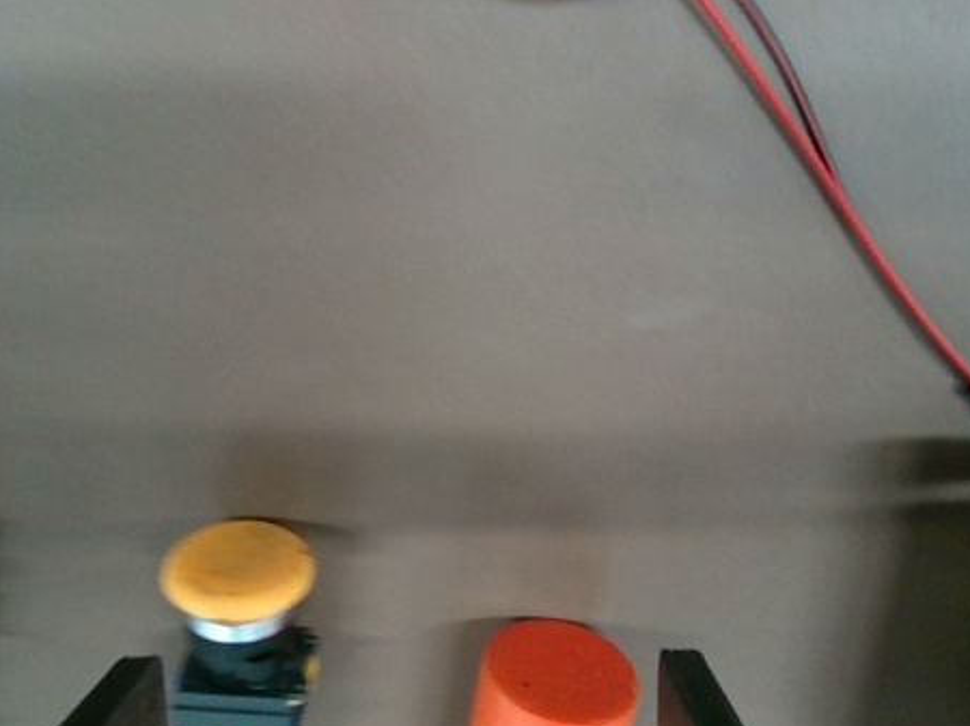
Compared with 7 cm, is the yellow button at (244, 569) narrower? Write 1 for yes and 0 for no. Answer: 1
To reach the orange cylinder, which way would the yellow button need to slide across the image, right or left? Answer: right
